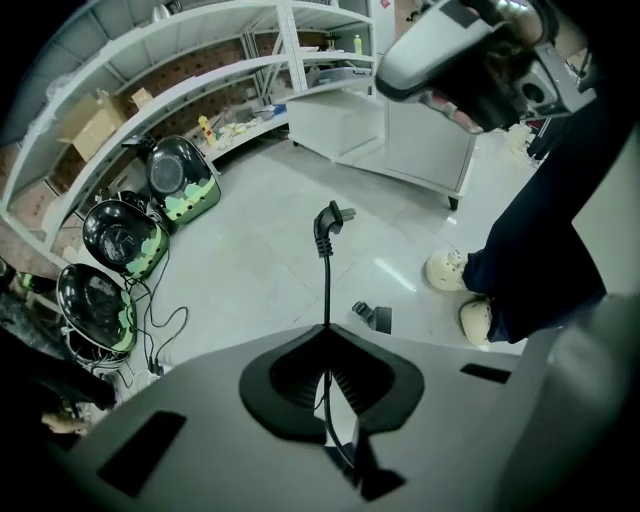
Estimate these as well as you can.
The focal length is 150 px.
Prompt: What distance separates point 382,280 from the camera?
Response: ~0.384 meters

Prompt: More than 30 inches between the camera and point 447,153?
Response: no

